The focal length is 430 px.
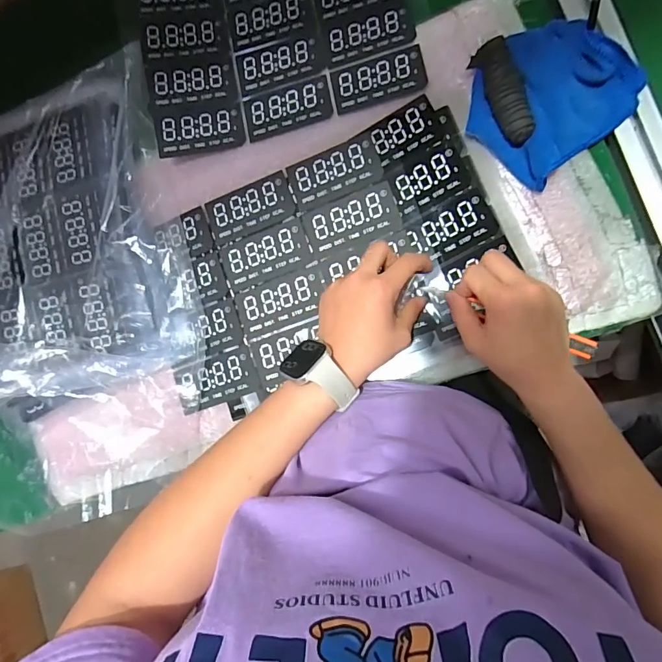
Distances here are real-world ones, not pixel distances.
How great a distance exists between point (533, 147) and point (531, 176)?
25 mm

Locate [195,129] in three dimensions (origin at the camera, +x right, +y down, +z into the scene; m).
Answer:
(-0.141, -0.210, 0.443)

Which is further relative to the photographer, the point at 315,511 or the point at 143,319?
the point at 143,319

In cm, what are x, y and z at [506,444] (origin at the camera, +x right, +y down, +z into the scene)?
(13.3, 8.6, 32.2)

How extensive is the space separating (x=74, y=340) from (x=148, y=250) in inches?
5.17

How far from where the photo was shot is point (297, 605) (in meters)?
0.181

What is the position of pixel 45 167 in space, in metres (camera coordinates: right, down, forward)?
(-0.316, -0.182, 0.472)

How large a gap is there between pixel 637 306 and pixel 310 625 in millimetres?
384

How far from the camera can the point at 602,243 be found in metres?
0.385

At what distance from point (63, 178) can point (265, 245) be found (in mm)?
240

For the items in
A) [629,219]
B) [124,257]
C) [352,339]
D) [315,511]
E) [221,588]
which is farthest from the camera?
[124,257]

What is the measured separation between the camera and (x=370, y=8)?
0.429m

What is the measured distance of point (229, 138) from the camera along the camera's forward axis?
0.444m

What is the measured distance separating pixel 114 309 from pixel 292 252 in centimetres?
20.0

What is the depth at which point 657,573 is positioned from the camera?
11.08 inches

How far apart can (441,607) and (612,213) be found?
371 millimetres

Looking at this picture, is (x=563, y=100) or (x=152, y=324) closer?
(x=563, y=100)

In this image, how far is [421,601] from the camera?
0.584 feet

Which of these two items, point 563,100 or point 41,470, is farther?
point 41,470

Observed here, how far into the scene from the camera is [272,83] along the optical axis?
0.441 metres

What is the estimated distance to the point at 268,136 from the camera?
0.440 meters

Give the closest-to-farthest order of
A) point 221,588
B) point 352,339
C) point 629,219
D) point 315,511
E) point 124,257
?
point 221,588 → point 315,511 → point 352,339 → point 629,219 → point 124,257

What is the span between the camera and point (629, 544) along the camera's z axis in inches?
11.70
